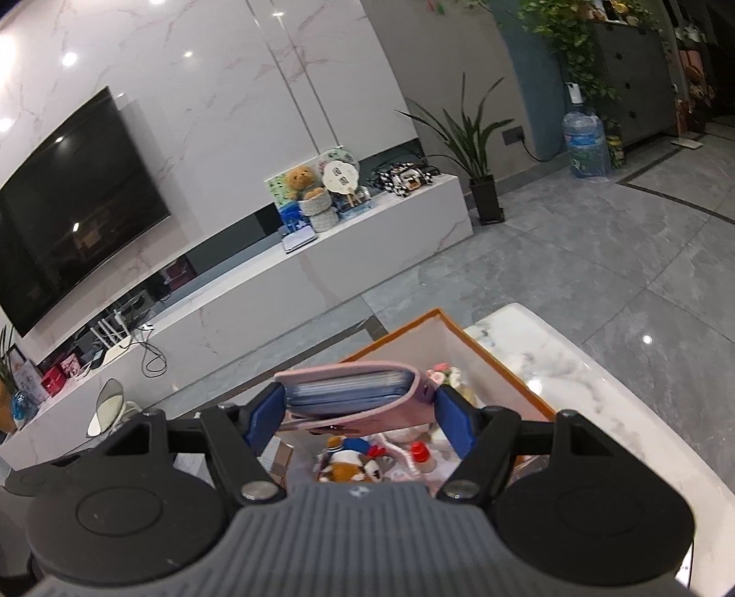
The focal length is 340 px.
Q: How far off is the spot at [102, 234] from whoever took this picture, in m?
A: approx. 1.22 m
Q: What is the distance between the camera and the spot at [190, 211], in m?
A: approx. 1.41 m
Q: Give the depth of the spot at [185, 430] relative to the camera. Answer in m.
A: approx. 0.08 m
